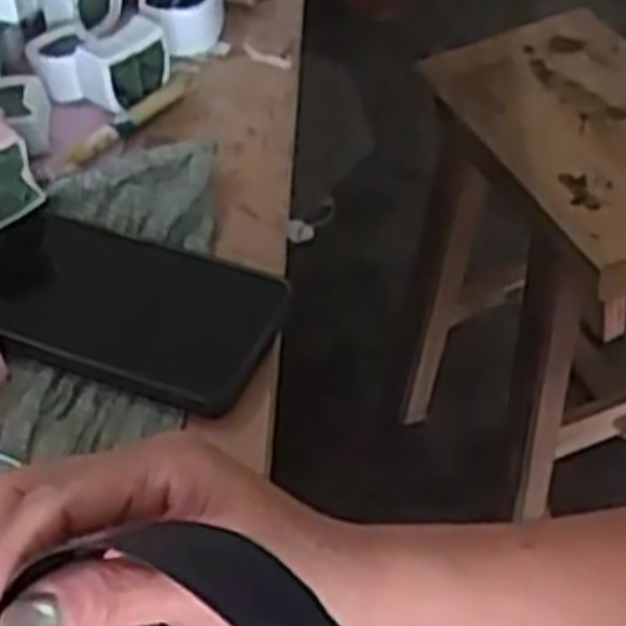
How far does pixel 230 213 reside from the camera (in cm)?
57.6

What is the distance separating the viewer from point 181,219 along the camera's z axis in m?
0.558

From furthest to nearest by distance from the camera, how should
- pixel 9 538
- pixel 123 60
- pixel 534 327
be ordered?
pixel 534 327 > pixel 123 60 > pixel 9 538

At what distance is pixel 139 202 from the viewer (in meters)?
0.570

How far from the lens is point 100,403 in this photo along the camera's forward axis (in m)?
0.489

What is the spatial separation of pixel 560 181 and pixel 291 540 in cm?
64.7

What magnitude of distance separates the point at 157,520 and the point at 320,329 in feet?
3.897

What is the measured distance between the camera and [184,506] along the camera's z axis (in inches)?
14.15

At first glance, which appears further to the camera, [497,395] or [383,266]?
[383,266]

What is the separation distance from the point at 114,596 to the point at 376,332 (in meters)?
1.253

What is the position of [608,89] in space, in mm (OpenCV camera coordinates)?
(260, -197, 1034)

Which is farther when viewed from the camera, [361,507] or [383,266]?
[383,266]

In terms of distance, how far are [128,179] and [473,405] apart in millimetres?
838

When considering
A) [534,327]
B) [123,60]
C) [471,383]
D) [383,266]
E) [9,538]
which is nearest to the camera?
[9,538]

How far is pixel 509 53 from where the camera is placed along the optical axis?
1.068 meters

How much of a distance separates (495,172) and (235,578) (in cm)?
73.1

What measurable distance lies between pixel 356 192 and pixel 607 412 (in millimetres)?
574

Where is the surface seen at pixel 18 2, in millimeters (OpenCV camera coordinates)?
(-160, -169, 640)

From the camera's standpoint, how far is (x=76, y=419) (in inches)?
19.12

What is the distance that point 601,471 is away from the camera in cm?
129.9

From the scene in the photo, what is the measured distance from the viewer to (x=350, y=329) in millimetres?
1566

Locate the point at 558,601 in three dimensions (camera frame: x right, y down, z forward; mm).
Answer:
(83, 97, 396)
